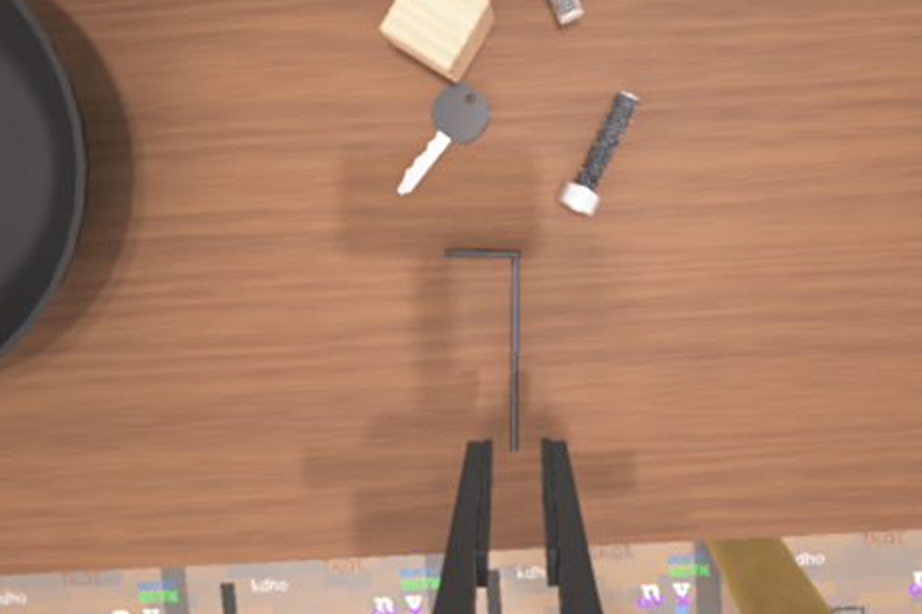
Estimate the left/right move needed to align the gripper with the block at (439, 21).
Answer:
It comes to 0.027 metres left.
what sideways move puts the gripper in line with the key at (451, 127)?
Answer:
Close to 0.026 metres left.
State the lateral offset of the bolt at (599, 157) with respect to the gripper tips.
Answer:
It's 0.032 metres right.
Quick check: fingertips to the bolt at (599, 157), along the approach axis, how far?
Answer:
0.090 metres forward.
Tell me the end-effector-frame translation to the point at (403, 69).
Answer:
0.045 metres left, 0.095 metres up and 0.113 metres forward in the hand's frame.
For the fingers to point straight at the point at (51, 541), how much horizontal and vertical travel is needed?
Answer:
It needs 0.198 metres left and 0.096 metres down.
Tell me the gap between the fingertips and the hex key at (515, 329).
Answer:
0.082 metres.
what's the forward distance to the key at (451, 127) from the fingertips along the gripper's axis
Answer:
0.103 metres ahead.
